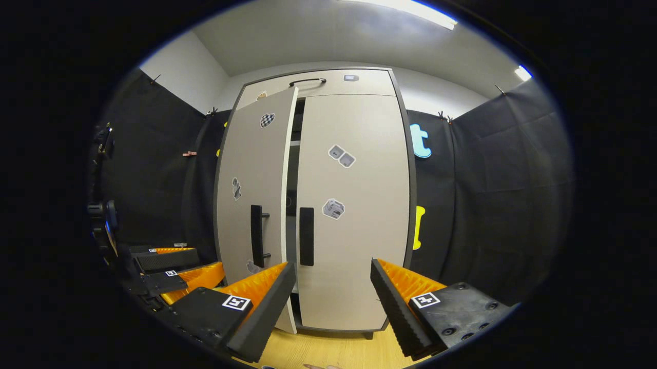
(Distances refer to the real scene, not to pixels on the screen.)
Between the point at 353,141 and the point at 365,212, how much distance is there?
18.2 cm

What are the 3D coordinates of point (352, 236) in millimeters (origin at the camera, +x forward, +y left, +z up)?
(336, -50, -116)

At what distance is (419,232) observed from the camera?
2.594 feet

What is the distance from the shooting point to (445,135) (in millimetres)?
860

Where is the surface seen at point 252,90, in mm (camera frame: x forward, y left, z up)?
(442, 275, 402)

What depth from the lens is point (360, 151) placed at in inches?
13.77

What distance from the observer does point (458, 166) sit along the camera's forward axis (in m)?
0.800

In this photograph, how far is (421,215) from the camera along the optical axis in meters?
0.803

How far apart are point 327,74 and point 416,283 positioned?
1.983 ft

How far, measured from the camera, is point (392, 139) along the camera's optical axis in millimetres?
345

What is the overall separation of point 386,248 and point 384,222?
0.069m

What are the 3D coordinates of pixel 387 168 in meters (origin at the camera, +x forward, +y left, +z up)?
(0.341, -0.127, 0.051)

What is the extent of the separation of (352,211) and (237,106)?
538mm

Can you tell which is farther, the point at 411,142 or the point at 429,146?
the point at 429,146

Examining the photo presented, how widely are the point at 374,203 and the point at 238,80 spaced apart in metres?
1.666

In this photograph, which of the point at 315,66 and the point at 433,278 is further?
the point at 315,66

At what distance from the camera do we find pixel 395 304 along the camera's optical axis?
0.225 feet

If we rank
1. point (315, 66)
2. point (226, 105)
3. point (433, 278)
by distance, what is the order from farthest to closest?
point (315, 66) → point (226, 105) → point (433, 278)

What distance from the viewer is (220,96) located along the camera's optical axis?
978mm

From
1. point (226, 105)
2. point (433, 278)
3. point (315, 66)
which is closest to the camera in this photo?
point (433, 278)

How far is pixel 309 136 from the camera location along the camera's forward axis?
1.201 ft

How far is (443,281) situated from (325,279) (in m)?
0.907

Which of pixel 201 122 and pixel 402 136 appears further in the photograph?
pixel 201 122
